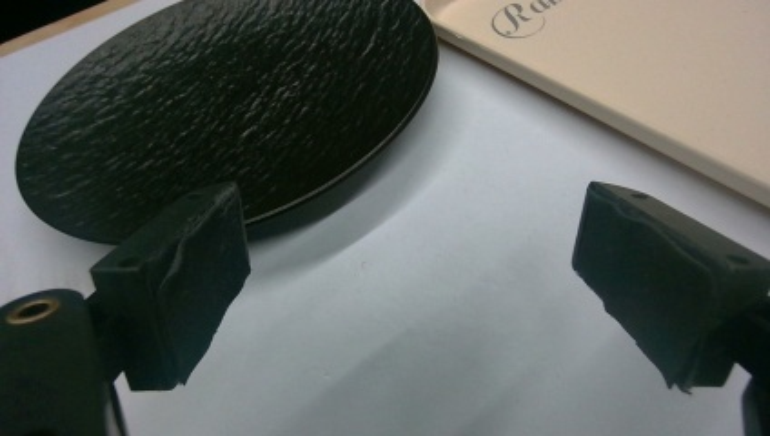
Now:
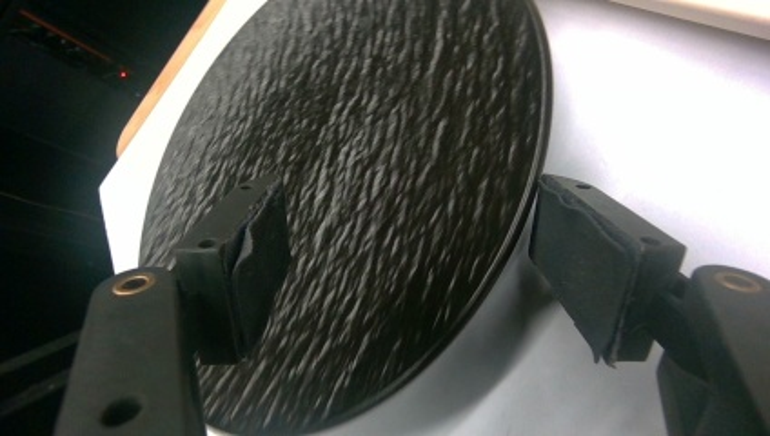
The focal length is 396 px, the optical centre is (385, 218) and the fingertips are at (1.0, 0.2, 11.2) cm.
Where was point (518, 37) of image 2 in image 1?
[422, 46]
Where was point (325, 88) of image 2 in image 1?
[275, 51]
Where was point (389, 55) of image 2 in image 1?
[333, 43]
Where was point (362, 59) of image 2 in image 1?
[310, 41]
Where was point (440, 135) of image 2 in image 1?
[359, 90]
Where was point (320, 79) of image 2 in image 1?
[271, 45]
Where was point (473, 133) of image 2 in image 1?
[382, 90]
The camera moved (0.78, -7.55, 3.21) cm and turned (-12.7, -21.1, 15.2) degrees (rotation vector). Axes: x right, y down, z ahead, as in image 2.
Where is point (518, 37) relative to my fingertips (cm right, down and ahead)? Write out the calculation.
In image 1: (422, 46)
Lens distortion: small
Without the rotation = (422, 46) rotated by (12.7, 21.1, -15.2) degrees = (523, -122)
Shift in y = -122 - 37 = -159 px
Pixels from centre = -122 - 218 = -340 px
Depth = (focal length * move down - pixels from centre * move ahead) / shift = (396 * (-7.55) - (-340) * 3.21) / (-159) = (-2989.8 - (-1091.4)) / (-159) = -1898.4 / (-159) = 11.9 cm
Right of the camera = (x - centre x) * depth / focal length = (518 - 385) * 11.9 / 396 = 4.0 cm
Down from the camera = (y - centre y) * depth / focal length = (37 - 218) * 11.9 / 396 = -5.4 cm
Offset = (right, down, depth) - fingertips = (4.0, -5.4, 11.9) - (1.0, 0.2, 11.2) = (3.0, -5.6, 0.7) cm
Between the fingers? no
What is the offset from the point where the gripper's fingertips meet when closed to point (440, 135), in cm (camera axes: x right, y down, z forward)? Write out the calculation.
In image 1: (359, 90)
Lens distortion: small
Without the rotation = (359, 90) rotated by (12.7, 21.1, -15.2) degrees = (461, -29)
Shift in y = -29 - 135 = -164 px
Pixels from centre = -29 - 218 = -247 px
Depth = (focal length * move down - pixels from centre * move ahead) / shift = (396 * (-7.55) - (-247) * 3.21) / (-164) = (-2989.8 - (-792.87)) / (-164) = -2196.93 / (-164) = 13.4 cm
Right of the camera = (x - centre x) * depth / focal length = (440 - 385) * 13.4 / 396 = 1.9 cm
Down from the camera = (y - centre y) * depth / focal length = (135 - 218) * 13.4 / 396 = -2.8 cm
Offset = (right, down, depth) - fingertips = (1.9, -2.8, 13.4) - (1.0, 0.2, 11.2) = (0.9, -3.0, 2.2) cm
Between the fingers? no
